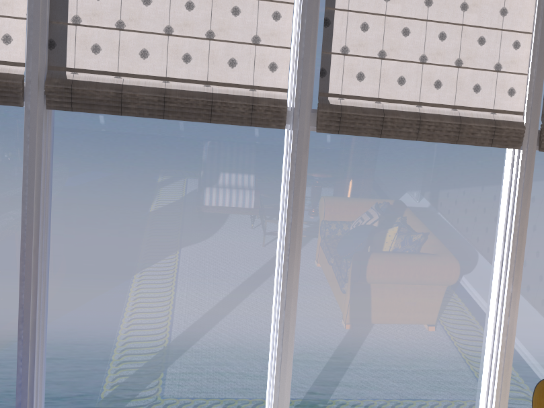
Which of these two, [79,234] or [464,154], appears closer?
[79,234]

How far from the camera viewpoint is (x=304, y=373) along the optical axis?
25.0 m

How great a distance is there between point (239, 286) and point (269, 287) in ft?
4.22

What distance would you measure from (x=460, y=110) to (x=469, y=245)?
2381 cm

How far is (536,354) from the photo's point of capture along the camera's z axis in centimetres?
2539

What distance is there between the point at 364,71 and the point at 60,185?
22.3 meters

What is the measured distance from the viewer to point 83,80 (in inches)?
135

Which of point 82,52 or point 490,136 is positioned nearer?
point 82,52

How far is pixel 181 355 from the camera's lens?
24116mm

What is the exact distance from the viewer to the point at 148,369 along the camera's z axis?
23.8 meters

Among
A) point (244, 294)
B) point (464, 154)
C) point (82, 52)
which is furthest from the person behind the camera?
point (464, 154)

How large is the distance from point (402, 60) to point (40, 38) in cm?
209

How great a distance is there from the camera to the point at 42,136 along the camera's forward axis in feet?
11.2

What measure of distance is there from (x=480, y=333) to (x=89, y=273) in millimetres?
16633

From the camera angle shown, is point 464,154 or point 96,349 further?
point 464,154

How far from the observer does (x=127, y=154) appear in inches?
998

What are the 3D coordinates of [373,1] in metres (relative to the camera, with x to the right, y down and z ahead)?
(0.61, -1.23, 3.61)

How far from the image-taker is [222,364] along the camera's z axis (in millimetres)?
24511

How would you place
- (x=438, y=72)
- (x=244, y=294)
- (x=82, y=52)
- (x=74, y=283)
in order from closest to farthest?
(x=82, y=52) < (x=438, y=72) < (x=74, y=283) < (x=244, y=294)

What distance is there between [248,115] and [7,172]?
22.4 metres

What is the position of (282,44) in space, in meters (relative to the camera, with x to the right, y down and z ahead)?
(0.06, -0.94, 3.57)

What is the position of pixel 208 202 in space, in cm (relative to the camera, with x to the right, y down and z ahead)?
(-269, -5, 2547)

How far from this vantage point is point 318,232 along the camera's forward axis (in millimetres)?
25969
